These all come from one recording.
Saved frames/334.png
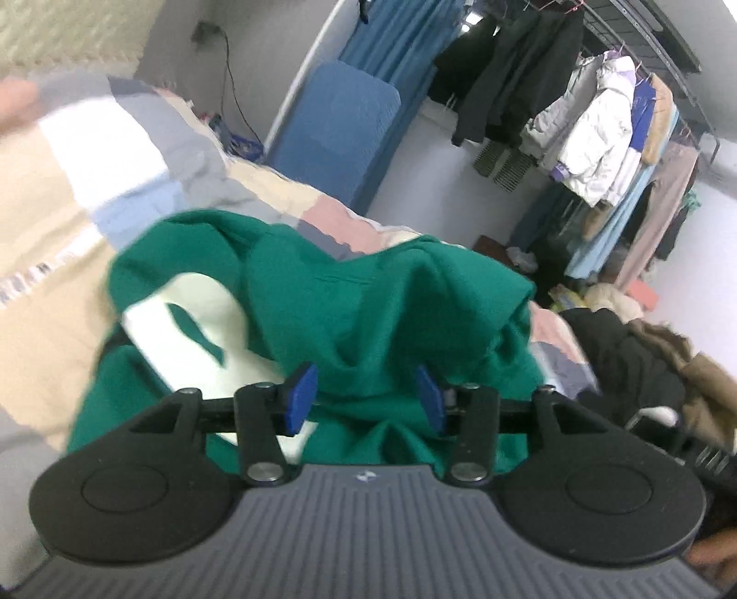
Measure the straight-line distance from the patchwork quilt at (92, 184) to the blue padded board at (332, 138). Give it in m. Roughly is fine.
roughly 1.2 m
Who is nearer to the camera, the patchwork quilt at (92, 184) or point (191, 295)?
point (191, 295)
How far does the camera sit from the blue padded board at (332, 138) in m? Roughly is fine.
roughly 1.4 m
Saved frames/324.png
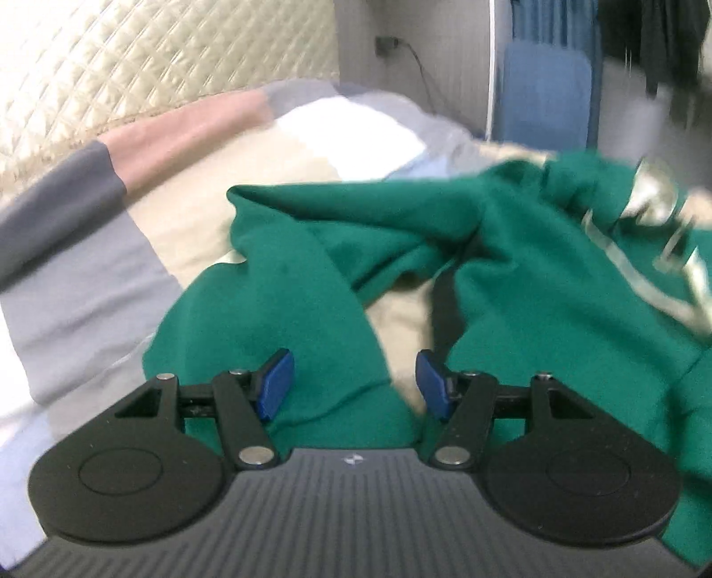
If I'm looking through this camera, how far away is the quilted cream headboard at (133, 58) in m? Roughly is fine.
roughly 0.4 m
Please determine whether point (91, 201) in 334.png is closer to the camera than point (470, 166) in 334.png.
yes
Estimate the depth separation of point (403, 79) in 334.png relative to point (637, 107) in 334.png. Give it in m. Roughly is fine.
roughly 0.9 m
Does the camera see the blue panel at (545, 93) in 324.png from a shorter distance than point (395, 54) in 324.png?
yes
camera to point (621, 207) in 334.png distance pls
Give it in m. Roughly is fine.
roughly 1.4 m
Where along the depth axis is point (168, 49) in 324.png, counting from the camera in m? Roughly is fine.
roughly 0.5 m
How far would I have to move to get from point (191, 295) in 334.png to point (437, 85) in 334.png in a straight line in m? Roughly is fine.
roughly 2.2 m
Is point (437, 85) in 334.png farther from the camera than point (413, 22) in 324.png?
yes
